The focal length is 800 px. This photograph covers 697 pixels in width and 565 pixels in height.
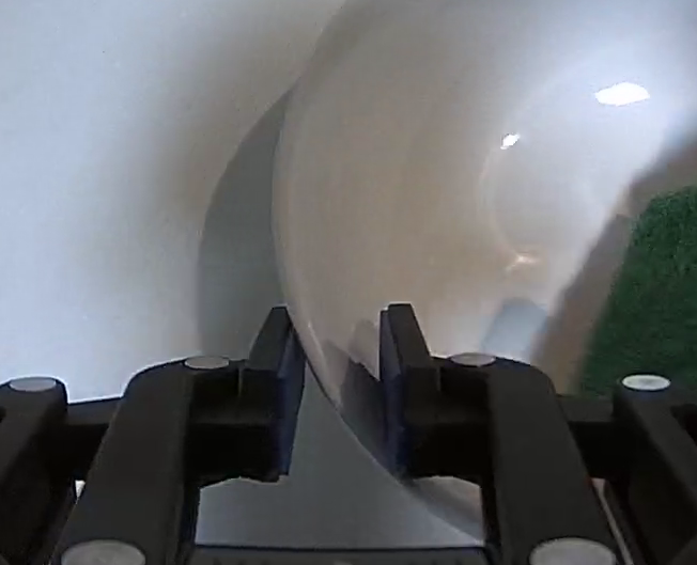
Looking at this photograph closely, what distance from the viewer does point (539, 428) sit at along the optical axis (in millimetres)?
88

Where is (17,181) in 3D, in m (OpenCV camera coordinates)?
(-0.110, -0.031, 0.250)

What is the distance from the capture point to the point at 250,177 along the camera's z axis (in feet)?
0.786

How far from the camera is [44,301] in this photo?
0.236m

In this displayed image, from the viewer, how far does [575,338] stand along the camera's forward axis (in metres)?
0.199

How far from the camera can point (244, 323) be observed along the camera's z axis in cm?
22.7

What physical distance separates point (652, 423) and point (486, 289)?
11.1 centimetres

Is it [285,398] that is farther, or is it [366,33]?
[366,33]

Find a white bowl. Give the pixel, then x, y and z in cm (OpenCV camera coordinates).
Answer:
(610, 108), at (6.7, -4.3, 19.4)

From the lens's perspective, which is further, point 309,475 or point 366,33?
point 309,475

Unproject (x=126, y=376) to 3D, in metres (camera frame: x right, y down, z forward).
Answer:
(-0.064, 0.029, 0.226)

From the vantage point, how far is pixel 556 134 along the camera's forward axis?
0.192 m

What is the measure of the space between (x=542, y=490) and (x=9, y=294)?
20.6cm

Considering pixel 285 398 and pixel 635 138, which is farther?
pixel 635 138

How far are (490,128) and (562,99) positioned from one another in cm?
2.2

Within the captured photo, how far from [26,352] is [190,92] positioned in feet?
0.324

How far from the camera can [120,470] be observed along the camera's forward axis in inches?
3.11

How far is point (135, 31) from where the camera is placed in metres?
0.261
